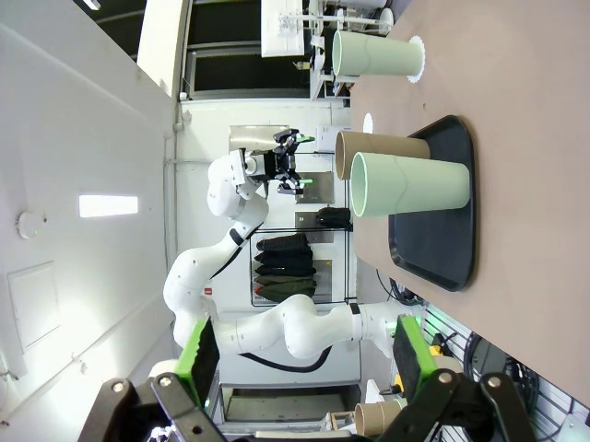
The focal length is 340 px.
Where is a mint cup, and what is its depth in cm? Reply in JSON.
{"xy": [390, 184], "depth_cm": 39.7}
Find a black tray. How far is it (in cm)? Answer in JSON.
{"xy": [430, 243], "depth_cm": 55.2}
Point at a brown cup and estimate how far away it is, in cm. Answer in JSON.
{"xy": [351, 143], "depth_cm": 52.2}
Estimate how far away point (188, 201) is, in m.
4.525
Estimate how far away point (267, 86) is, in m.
4.414
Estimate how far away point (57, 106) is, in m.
1.865
